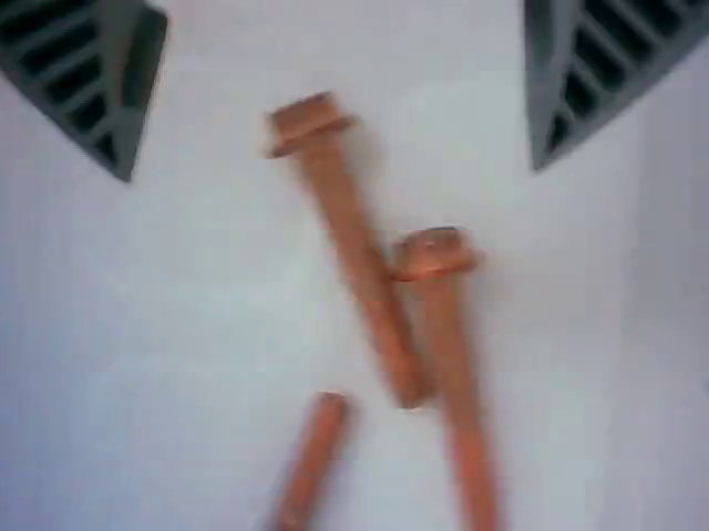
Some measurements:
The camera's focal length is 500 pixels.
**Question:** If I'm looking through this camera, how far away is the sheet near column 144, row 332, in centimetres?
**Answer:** Somewhere near 24.5 centimetres.

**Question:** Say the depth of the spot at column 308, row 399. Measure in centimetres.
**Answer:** Somewhere near 23.9 centimetres.

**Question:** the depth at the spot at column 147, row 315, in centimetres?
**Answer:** 24.6 centimetres, roughly.

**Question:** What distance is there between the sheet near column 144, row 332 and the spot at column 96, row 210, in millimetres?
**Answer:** My estimate is 66 millimetres.

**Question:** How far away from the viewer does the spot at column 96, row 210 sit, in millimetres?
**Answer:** Estimated at 253 millimetres.

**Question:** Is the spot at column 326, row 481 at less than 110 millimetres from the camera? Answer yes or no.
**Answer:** no

